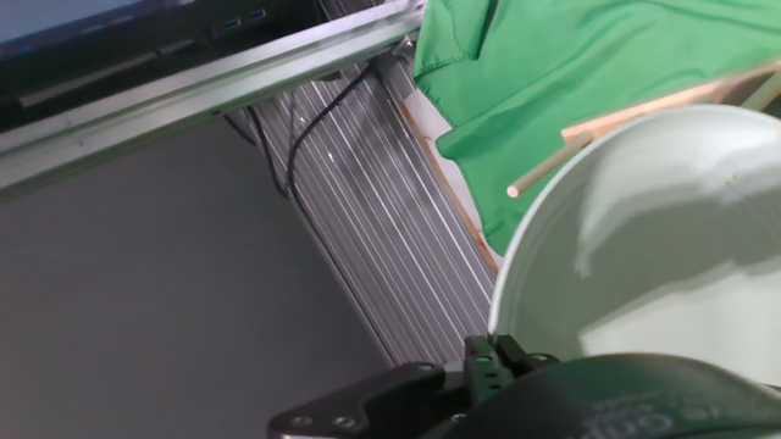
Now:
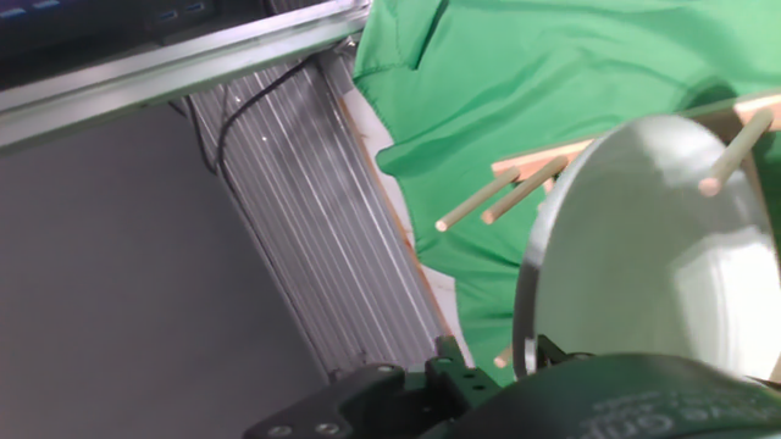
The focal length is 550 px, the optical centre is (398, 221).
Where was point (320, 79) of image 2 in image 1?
[380, 88]
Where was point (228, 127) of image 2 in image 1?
[296, 149]
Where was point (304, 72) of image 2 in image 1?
[364, 83]
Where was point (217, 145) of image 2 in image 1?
[287, 169]
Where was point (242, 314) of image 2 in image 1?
[320, 336]
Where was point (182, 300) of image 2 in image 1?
[262, 325]
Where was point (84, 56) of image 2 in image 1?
[160, 68]
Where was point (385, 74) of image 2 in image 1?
[445, 71]
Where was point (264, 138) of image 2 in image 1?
[330, 155]
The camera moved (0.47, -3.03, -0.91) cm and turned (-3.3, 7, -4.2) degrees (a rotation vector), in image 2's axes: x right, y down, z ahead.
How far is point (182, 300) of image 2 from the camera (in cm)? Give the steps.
Match in image 1: (262, 325)
Lens distortion: small
Without the rotation = (262, 325) rotated by (3.3, -7, 4.2) degrees = (183, 283)
Parallax in y = 283 − 300 = -17 px
Pixels from centre = 283 − 221 = 62 px
Depth = (focal length × move down − pixels from centre × move ahead) / parallax = (550 × (-3.03) − 62 × (-0.91)) / (-17) = (-1666.5 − (-56.42)) / (-17) = -1610.08 / (-17) = 94.7 cm
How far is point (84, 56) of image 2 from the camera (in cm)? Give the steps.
Match in image 1: (160, 68)
Lens distortion: small
Without the rotation = (160, 68) rotated by (3.3, -7, 4.2) degrees = (84, 1)
Parallax in y = 1 − 56 = -55 px
Pixels from centre = 1 − 221 = -220 px
Depth = (focal length × move down − pixels from centre × move ahead) / parallax = (550 × (-3.03) − (-220) × (-0.91)) / (-55) = (-1666.5 − 200.2) / (-55) = -1866.7 / (-55) = 33.9 cm
